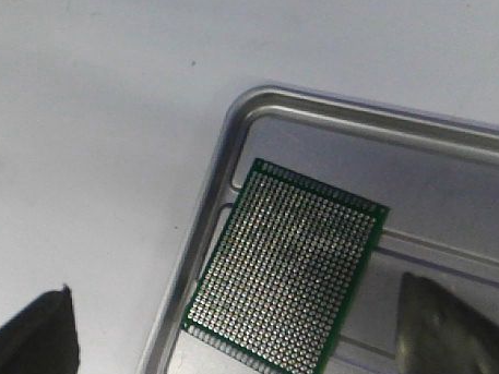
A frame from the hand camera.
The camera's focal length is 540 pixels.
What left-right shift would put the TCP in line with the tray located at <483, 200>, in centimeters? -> right: 9.5
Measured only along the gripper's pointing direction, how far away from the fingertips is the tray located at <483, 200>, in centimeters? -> 9.5
